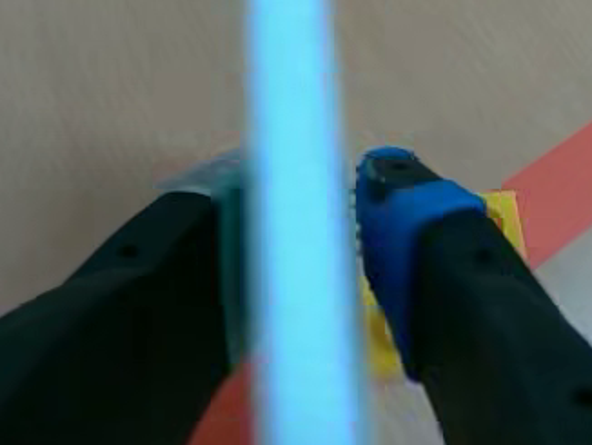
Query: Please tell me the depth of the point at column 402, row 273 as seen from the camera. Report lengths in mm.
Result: From where the picture was taken, the point at column 402, row 273 is about 103 millimetres away.
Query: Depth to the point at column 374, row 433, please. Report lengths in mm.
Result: The point at column 374, row 433 has a depth from the camera of 149 millimetres.
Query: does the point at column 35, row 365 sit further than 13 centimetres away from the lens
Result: no
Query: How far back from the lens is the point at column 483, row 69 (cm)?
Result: The z-distance from the camera to the point at column 483, row 69 is 17.5 centimetres.
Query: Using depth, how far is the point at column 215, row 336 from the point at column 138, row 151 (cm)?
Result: The distance separating the point at column 215, row 336 and the point at column 138, row 151 is roughly 6.8 centimetres.
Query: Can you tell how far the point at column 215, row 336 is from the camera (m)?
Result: Relative to the camera, the point at column 215, row 336 sits at a depth of 0.112 metres.
